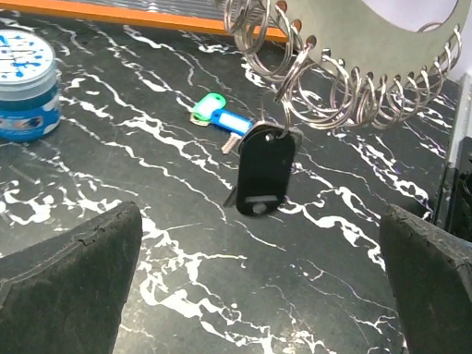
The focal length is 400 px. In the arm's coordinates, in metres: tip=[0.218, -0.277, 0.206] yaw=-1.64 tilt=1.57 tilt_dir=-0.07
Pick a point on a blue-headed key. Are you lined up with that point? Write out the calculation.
Blue-headed key: pixel (214, 114)
Where the gripper would land if lowered straight down: (178, 348)
Offset right in the picture ≈ 0.004 m
Offset up in the picture ≈ 0.235 m
Picture right, in the arm's axes = (cos(yaw), sin(yaw)) = (cos(-1.64), sin(-1.64)) = (-0.069, -0.998)
Picture up, in the arm's axes = (-sin(yaw), cos(yaw)) = (0.998, -0.069)
Move = offset right · picture right + offset up · picture up = 0.004 · (-0.069, -0.998) + 0.235 · (0.998, -0.069) = (0.234, -0.020) m
Target = tip + move = (0.218, -0.277) + (0.234, -0.020) = (0.452, -0.297) m
Distance to move = √(0.234² + (-0.020)²) = 0.235 m
Lined up (within 0.02 m)? 0.235 ≥ 0.02, so no
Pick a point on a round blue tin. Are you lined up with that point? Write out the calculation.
Round blue tin: pixel (11, 81)
Where the gripper would land if lowered straight down: (178, 348)
Offset right in the picture ≈ -0.159 m
Offset up in the picture ≈ 0.154 m
Picture right, in the arm's axes = (cos(yaw), sin(yaw)) = (cos(-1.64), sin(-1.64)) = (-0.069, -0.998)
Picture up, in the arm's axes = (-sin(yaw), cos(yaw)) = (0.998, -0.069)
Move = offset right · picture right + offset up · picture up = -0.159 · (-0.069, -0.998) + 0.154 · (0.998, -0.069) = (0.165, 0.148) m
Target = tip + move = (0.218, -0.277) + (0.165, 0.148) = (0.383, -0.129) m
Distance to move = √(0.165² + 0.148²) = 0.222 m
Lined up (within 0.02 m)? 0.222 ≥ 0.02, so no
